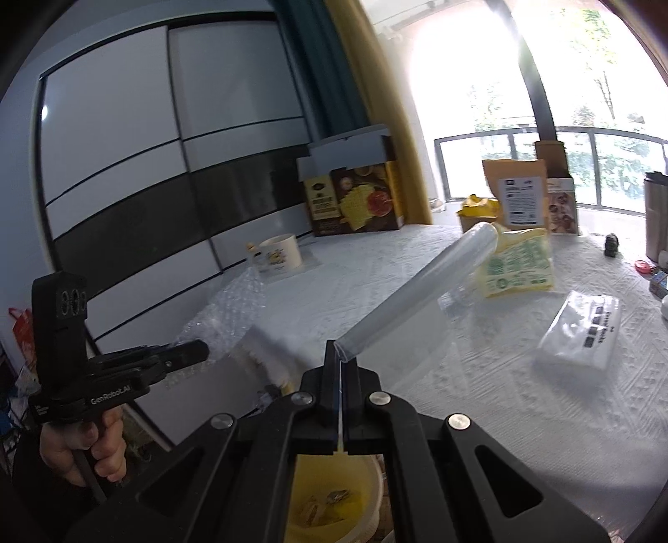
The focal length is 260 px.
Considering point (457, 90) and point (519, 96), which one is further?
point (457, 90)

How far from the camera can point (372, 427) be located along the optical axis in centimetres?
7.0

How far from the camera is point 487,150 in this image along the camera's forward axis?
179.4 cm

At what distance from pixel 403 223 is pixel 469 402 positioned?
2.284ft

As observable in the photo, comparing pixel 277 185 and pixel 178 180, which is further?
pixel 277 185

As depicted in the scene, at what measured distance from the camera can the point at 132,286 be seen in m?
0.632

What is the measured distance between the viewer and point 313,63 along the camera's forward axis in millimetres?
735

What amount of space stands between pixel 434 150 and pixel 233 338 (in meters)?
2.578

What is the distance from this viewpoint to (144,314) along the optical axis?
670 millimetres

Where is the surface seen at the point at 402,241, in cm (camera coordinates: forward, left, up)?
(65.9, -17.2, 10.1)

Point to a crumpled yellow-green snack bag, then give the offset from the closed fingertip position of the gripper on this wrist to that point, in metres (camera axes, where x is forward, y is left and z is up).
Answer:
(517, 263), offset (0.146, -0.234, 0.058)

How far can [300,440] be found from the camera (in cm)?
6.5

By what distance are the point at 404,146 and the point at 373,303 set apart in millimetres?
580

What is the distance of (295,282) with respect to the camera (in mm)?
568

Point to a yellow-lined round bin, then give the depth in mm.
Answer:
[359,468], 301 mm

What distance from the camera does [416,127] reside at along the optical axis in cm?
203.6

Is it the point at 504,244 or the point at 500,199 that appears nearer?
the point at 504,244

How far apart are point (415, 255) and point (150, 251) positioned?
2.561 feet

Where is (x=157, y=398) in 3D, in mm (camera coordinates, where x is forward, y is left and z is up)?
(703, 671, -440)
